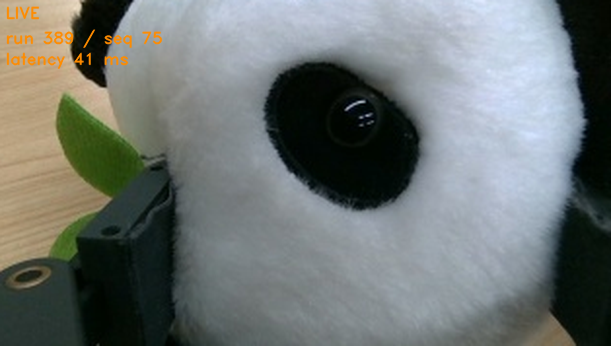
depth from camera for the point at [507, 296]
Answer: 0.072 m
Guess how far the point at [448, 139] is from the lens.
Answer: 0.075 m
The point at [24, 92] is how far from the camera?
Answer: 0.181 m
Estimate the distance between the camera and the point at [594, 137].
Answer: 0.077 m
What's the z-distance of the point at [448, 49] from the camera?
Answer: 0.074 m
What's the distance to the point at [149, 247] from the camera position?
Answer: 0.069 m
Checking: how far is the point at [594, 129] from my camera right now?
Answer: 0.081 m
